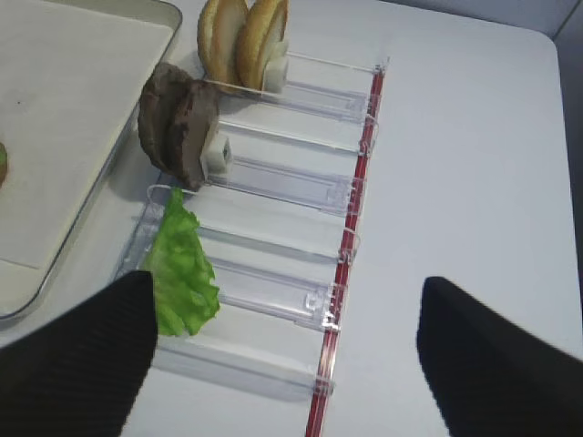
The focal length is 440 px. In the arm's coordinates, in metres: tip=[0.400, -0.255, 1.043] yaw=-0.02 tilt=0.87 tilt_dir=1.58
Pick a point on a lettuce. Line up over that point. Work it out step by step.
Lettuce: pixel (185, 290)
Where the gripper would land: (298, 389)
Error right in the image ≈ -0.077 m
Error up in the image ≈ 0.056 m
Image right, in the arm's axes = (cos(yaw), sin(yaw)) = (cos(-0.02), sin(-0.02)) = (1.000, -0.020)
Image up, in the arm's axes = (-sin(yaw), cos(yaw)) = (0.020, 1.000)
Move = error right × image right + error up × image up = -0.077 × (1.000, -0.020) + 0.056 × (0.020, 1.000) = (-0.076, 0.058) m
New position = tip + move = (0.400, -0.255) + (-0.076, 0.058) = (0.324, -0.197) m
Length of the move = √((-0.076)² + 0.058²) = 0.096 m
Lined up before the move (within 0.02 m)? 0.096 ≥ 0.02, so no
